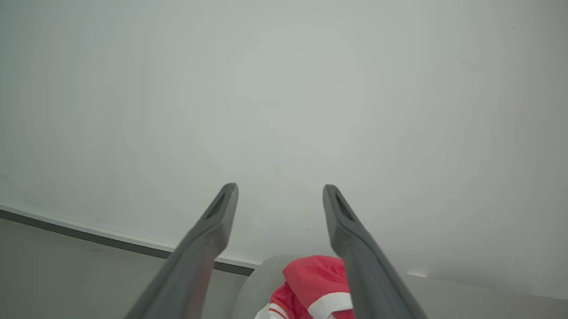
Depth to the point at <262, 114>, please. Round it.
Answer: 57 cm
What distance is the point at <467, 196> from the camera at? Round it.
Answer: 62 cm
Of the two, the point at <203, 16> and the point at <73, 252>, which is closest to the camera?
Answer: the point at <203, 16>
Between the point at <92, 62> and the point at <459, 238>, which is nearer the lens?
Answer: the point at <92, 62>
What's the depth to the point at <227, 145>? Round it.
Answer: 61 cm
